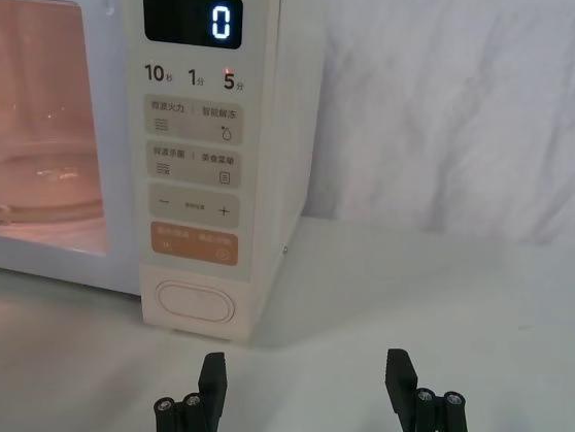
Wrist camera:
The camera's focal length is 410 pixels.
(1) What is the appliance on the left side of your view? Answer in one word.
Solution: Microwave
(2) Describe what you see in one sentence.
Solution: A white microwave with a lit interior and a digital display reading 0 stands on a pale surface in front of a white, wrinkled backdrop, with two black gripper fingers at the bottom.
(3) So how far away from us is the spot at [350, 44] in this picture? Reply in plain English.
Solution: From the lens, the spot at [350, 44] is about 52.2 centimeters away.
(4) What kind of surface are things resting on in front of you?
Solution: A smooth, pale, flat surface
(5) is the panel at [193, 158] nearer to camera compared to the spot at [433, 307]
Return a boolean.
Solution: True
